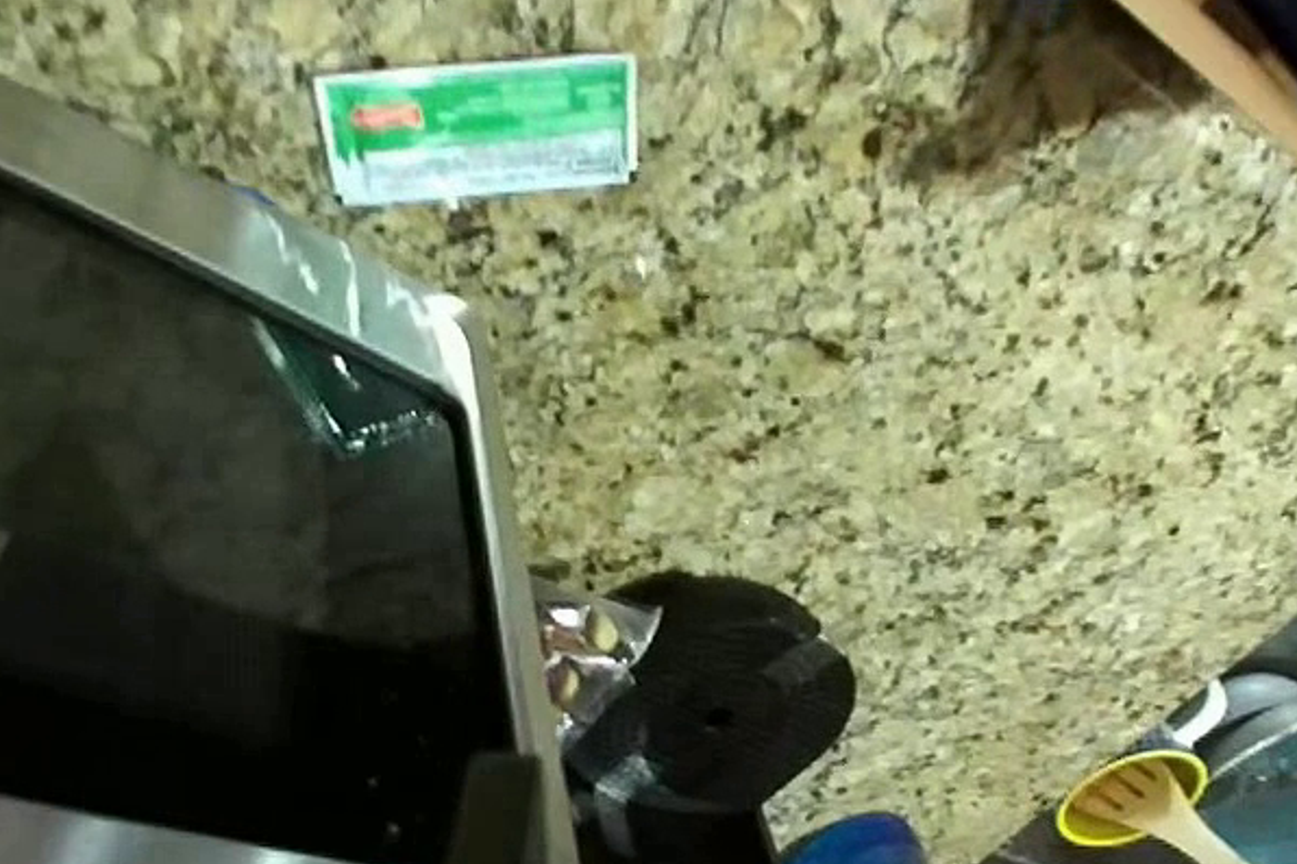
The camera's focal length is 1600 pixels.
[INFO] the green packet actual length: 9.3cm
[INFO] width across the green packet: 3.9cm
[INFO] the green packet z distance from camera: 47.8cm
